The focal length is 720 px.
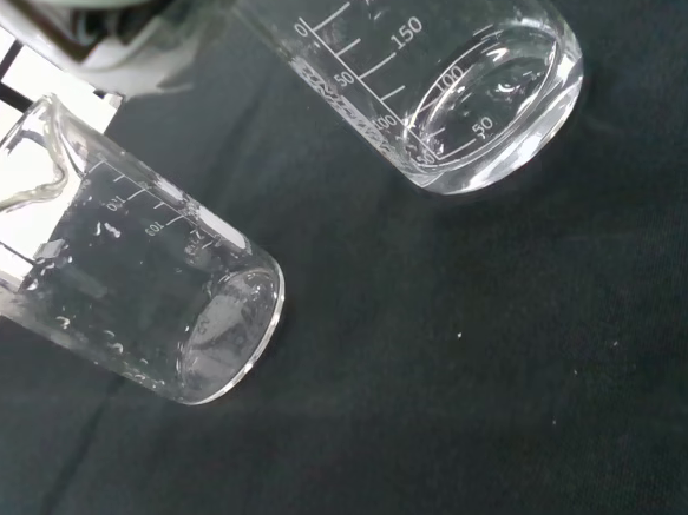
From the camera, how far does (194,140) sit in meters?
0.418

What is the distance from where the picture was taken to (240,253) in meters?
0.244

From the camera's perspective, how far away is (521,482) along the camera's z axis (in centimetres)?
15.0

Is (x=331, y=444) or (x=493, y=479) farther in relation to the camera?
(x=331, y=444)

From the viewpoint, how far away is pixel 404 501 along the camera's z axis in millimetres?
168

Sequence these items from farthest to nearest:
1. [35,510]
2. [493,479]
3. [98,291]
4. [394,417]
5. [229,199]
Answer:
[229,199] > [35,510] > [98,291] > [394,417] > [493,479]

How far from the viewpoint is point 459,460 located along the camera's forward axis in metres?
0.164

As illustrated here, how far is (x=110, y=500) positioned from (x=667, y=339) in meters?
0.199

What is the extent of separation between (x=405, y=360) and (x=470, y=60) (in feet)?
0.266

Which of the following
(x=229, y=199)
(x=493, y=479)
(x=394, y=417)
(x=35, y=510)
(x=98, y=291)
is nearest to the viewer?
(x=493, y=479)

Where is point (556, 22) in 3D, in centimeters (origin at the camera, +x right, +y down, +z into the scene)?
(5.8, -6.4, 19.9)

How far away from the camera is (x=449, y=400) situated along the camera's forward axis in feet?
0.579

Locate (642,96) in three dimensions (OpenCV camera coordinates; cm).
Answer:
(7.7, -4.2, 18.8)

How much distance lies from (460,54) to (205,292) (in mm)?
109

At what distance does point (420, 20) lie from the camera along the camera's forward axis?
0.593ft

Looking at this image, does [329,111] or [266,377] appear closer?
[266,377]

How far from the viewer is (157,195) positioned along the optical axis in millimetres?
226

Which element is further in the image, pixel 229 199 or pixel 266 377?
pixel 229 199

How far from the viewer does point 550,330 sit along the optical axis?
0.549 feet

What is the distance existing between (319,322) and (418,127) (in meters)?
0.071

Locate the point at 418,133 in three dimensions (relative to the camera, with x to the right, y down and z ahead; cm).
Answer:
(2.1, -3.5, 20.3)

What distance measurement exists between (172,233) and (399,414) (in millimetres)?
93
